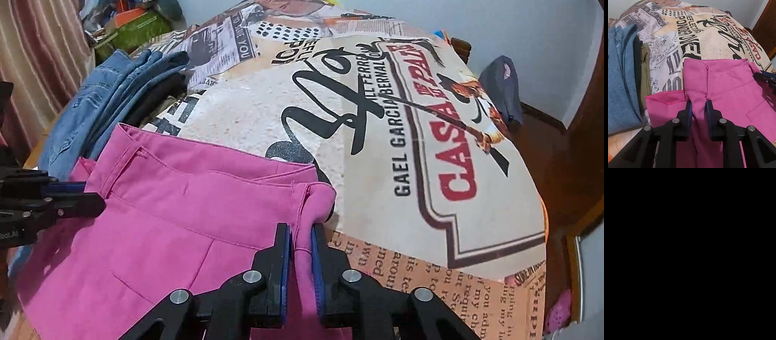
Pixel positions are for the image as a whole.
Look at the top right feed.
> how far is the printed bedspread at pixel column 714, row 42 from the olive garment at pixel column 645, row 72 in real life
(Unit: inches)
They're about 6.7 inches apart.
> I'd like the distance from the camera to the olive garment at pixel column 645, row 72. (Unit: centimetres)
It's roughly 18.7 centimetres from the lens.
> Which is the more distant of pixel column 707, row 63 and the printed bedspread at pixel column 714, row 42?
The printed bedspread at pixel column 714, row 42 sits farther back.
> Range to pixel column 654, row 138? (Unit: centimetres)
Approximately 6.1 centimetres.
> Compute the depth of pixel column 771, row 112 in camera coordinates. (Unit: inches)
5.3 inches.
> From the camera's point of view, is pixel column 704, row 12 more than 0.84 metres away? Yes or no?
No
